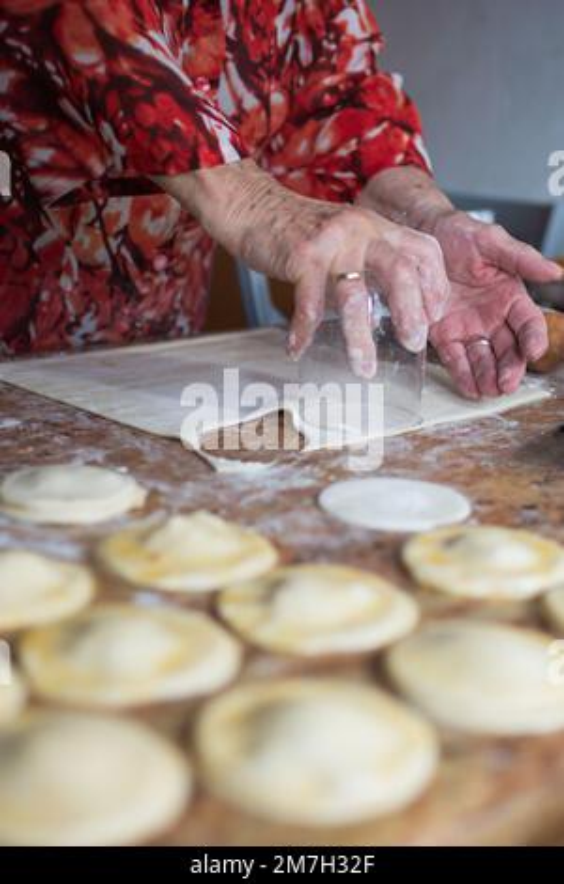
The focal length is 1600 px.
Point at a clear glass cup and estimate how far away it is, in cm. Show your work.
Location: (363, 392)
Opposite edges: (333, 311), (384, 435)
Size in pixels = sqrt((384 - 333)**2 + (435 - 311)**2) = 134 px
Real size ~ 7.8 cm
Depth = focal length * real size / size in pixels = 1600 * 7.8 / 134 = 93.1 cm
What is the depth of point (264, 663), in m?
0.620
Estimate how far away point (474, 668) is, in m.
0.611
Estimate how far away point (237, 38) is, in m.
1.033
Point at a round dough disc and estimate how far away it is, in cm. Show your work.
Location: (314, 751)
Opposite edges: (196, 743), (437, 760)
Size in pixels = sqrt((437 - 196)**2 + (760 - 743)**2) = 242 px
Real size ~ 8.6 cm
Depth = focal length * real size / size in pixels = 1600 * 8.6 / 242 = 56.9 cm
